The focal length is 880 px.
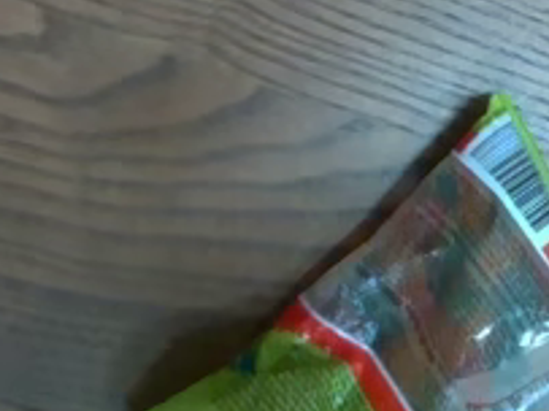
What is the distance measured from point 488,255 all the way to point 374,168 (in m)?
0.06

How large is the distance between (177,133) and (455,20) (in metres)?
0.10

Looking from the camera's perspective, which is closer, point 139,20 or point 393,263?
point 393,263

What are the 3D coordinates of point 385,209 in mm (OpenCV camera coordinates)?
(37, 1, 288)

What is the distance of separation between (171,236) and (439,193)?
0.287ft

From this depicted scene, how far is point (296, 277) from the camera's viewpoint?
0.954 ft

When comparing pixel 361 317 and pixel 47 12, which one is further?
pixel 47 12

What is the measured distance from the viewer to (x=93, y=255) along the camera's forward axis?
294 mm

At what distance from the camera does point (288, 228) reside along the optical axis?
0.29 m

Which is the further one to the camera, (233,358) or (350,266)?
(233,358)

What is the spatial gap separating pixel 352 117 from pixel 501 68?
51 millimetres

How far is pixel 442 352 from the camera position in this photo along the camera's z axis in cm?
24.5

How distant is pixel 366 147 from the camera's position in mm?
287

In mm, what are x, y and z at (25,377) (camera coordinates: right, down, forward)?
(-76, 55, 298)

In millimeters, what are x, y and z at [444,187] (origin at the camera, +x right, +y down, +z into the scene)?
(50, -5, 258)

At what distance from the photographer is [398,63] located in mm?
285

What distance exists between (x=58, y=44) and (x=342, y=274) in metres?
0.11

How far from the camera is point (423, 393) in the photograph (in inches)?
9.76

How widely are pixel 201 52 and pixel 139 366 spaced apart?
10.1 cm

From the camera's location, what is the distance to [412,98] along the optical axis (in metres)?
0.28

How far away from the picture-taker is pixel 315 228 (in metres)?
0.29
